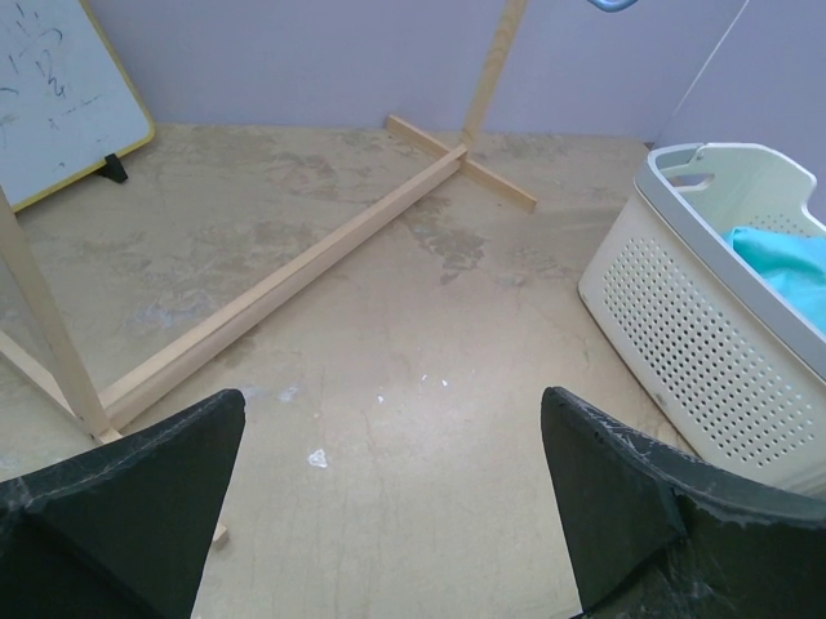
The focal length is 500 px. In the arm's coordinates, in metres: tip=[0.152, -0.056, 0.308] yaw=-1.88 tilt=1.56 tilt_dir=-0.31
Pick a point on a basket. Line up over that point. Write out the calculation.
Basket: at (727, 357)
Where the gripper would land: (311, 609)
Gap right in the picture ≈ 0.349 m
Gap up in the picture ≈ 0.196 m
Picture right, in the arm's axes = (cos(yaw), sin(yaw)) = (cos(-1.88), sin(-1.88)) = (-0.304, -0.953)
Picture up, in the arm's axes = (-sin(yaw), cos(yaw)) = (0.953, -0.304)
Move = gap right × picture right + gap up × picture up = 0.349 × (-0.304, -0.953) + 0.196 × (0.953, -0.304) = (0.081, -0.392) m
New position = tip + move = (0.152, -0.056) + (0.081, -0.392) = (0.233, -0.448) m
Distance to move = √(0.081² + (-0.392)²) = 0.400 m
Lined up before the move (within 0.02 m)? 0.400 ≥ 0.02, so no
